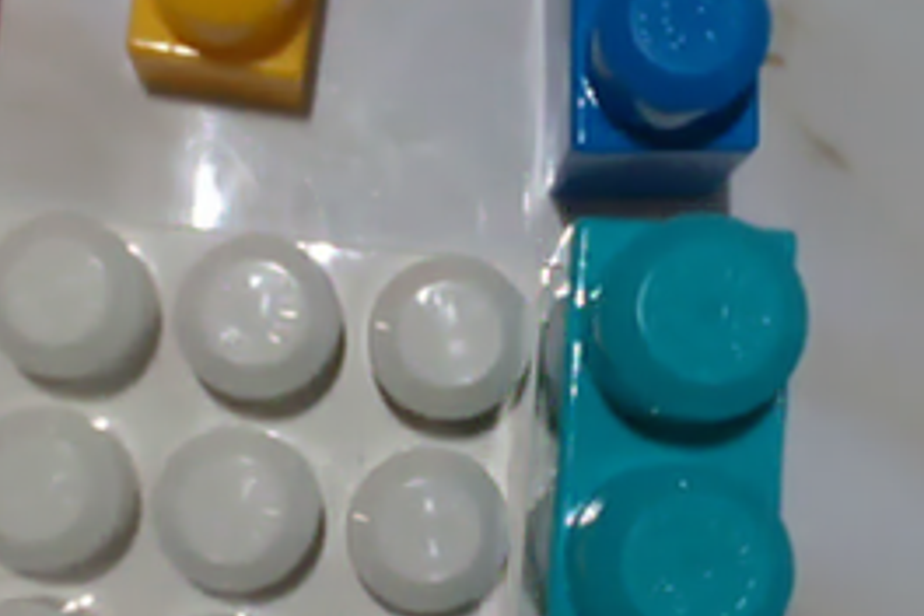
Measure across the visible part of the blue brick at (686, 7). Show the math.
Actual span ≈ 3.3 cm
Edges: (572, 3), (768, 11)
Apparent span = √((768 − 572)² + (11 − 3)²) = 196 px
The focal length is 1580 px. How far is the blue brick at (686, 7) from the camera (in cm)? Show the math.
Depth = focal length × actual span ÷ apparent span = 1580 × 3.3 ÷ 196 = 26.6 cm
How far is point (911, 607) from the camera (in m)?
0.297
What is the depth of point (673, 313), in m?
0.188
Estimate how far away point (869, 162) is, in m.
0.301
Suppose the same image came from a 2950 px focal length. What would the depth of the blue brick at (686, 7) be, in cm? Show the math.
Depth = focal length × actual span ÷ apparent span = 2950 × 3.3 ÷ 196 = 49.7 cm
